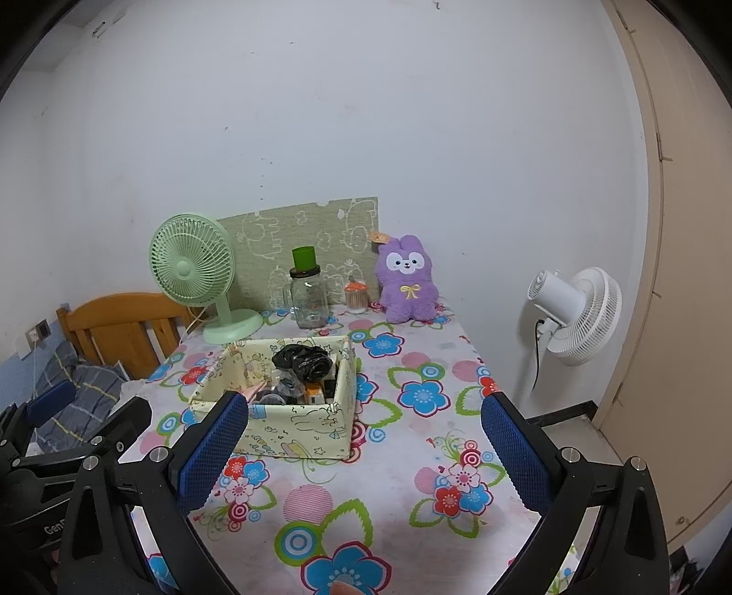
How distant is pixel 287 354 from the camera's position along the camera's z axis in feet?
1.202

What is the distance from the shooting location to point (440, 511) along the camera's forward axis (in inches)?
9.48

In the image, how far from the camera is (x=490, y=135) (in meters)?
0.597

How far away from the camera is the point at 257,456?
328 mm

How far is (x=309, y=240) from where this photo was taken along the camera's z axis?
0.724 m

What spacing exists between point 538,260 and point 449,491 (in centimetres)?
75.0

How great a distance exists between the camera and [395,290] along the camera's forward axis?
0.642m

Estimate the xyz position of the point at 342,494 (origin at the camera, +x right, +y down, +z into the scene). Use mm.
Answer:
(-24, 208, 275)

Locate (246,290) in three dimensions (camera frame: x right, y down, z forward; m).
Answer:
(-0.344, -0.068, 0.777)

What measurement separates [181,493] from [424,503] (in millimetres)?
280

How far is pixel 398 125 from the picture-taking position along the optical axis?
596 mm

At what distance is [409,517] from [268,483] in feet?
0.570

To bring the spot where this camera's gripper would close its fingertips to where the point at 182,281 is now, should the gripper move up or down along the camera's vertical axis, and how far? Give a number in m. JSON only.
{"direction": "up", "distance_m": 0.105}

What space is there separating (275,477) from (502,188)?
827 millimetres

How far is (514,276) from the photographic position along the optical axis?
0.765 m

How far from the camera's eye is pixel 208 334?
64.0 cm

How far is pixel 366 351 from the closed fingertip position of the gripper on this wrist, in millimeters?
427

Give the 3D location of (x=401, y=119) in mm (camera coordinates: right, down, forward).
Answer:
(96, -493, 590)

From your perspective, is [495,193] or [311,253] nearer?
[311,253]

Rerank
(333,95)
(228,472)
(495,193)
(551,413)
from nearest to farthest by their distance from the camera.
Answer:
(228,472), (333,95), (495,193), (551,413)

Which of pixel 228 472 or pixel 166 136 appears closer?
pixel 228 472

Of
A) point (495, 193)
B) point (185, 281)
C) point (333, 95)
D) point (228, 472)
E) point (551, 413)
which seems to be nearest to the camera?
point (228, 472)

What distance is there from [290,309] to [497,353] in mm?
685

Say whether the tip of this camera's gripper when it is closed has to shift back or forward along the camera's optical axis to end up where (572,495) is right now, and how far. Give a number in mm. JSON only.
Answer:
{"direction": "back", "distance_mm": 83}

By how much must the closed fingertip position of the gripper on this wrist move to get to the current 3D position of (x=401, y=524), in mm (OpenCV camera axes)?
(39, 185, 104)

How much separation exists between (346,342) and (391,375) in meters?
0.126
